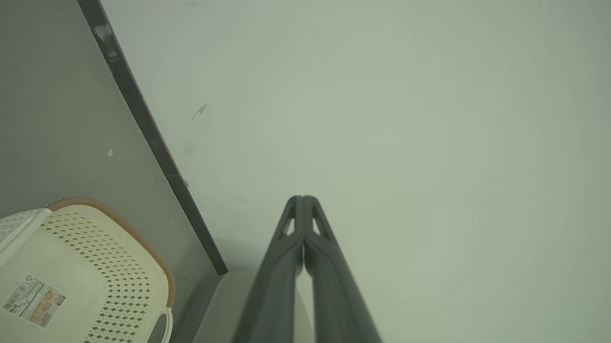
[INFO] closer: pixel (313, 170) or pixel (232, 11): pixel (232, 11)
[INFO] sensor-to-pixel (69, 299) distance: 398 millimeters
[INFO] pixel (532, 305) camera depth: 756 millimeters
